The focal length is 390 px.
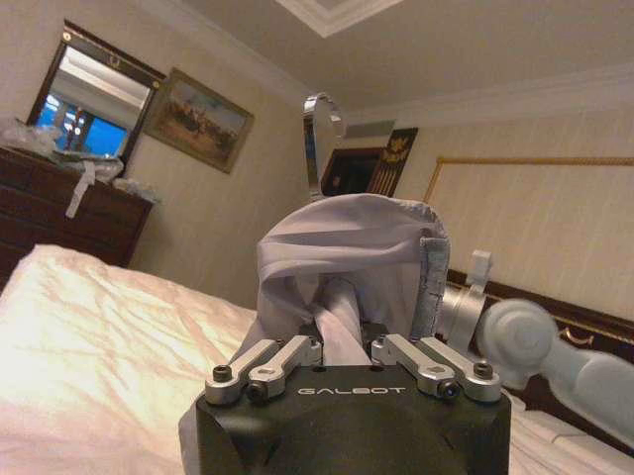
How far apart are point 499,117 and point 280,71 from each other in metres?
2.118

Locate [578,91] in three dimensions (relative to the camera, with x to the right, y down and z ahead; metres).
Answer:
(1.540, -0.895, 2.290)

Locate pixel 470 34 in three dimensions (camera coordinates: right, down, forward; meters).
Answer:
(0.906, -1.244, 2.308)

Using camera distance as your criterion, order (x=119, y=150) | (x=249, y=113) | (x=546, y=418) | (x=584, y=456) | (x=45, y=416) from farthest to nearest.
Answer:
(x=249, y=113) → (x=119, y=150) → (x=546, y=418) → (x=584, y=456) → (x=45, y=416)

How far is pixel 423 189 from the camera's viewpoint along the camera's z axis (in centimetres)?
301.0

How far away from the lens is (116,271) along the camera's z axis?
1548mm

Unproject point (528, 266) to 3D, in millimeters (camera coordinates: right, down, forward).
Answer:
(1179, 137, 2174)

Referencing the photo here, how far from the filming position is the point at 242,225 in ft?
12.752

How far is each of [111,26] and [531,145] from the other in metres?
3.195

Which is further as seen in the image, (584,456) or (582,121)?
(582,121)

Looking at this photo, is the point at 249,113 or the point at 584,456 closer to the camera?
the point at 584,456

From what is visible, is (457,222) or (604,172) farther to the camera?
(457,222)

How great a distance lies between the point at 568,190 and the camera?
2.145 metres

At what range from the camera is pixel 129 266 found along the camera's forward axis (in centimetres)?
336.9

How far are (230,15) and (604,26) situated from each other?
2571mm

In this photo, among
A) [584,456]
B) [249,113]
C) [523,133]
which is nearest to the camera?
[584,456]

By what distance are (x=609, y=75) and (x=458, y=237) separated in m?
1.215

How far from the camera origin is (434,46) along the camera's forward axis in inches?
100.14

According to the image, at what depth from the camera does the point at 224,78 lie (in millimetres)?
3547

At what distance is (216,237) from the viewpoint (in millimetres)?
3774

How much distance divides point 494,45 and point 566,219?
3.681 feet

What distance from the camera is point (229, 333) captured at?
128.6 cm

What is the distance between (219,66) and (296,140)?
39.60 inches
